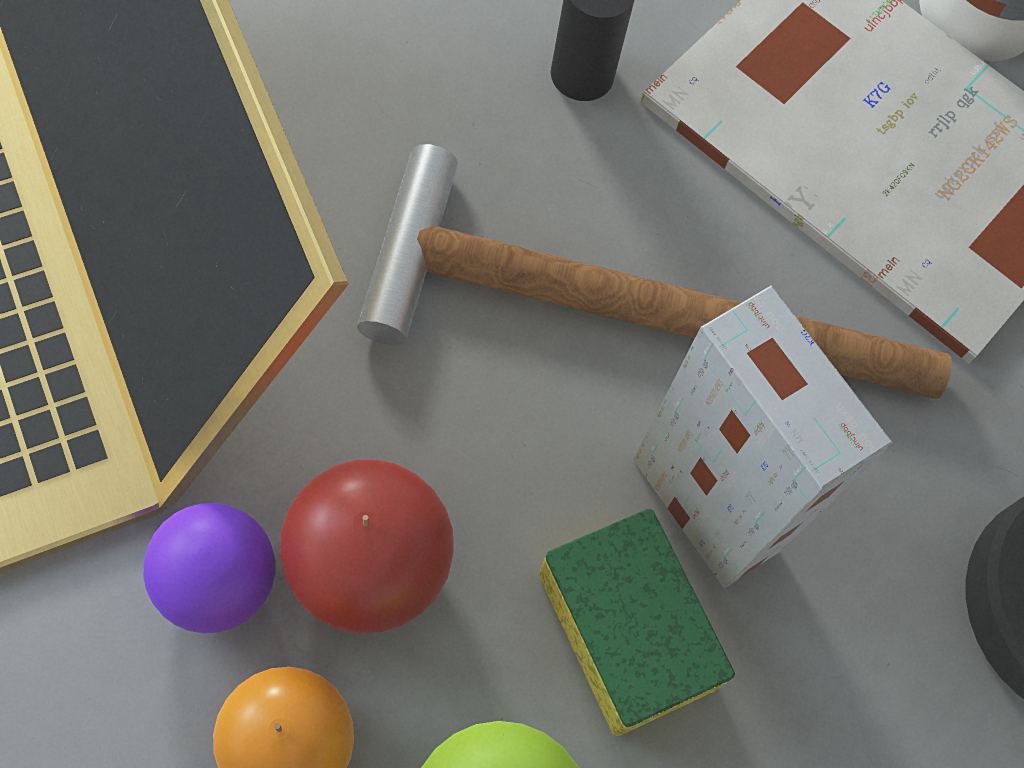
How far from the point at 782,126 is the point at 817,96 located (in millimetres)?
31

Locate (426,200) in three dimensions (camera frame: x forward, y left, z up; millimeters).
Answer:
(721, 46, 98)

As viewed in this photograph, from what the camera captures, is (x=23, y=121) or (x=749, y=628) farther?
(x=23, y=121)

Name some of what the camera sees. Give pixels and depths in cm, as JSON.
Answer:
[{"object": "ball", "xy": [209, 568], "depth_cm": 60.4}, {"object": "hammer", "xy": [583, 287], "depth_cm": 71.1}]

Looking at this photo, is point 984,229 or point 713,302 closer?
point 713,302

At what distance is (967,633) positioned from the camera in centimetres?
68.2

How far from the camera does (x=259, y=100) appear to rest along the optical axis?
54.7 centimetres

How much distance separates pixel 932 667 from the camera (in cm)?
67.4

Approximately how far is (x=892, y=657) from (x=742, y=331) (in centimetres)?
22.6

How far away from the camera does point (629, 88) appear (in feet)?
2.59

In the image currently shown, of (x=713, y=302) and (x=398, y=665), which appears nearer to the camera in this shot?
(x=398, y=665)

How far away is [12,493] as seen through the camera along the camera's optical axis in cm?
65.8

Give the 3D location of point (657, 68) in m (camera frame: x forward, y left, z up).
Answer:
(0.796, -0.086, 0.187)

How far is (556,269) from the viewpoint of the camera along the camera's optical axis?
712 mm

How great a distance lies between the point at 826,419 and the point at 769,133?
0.29m

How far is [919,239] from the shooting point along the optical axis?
75.4 cm

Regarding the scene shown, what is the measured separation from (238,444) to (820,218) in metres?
0.34

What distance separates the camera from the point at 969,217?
2.502ft
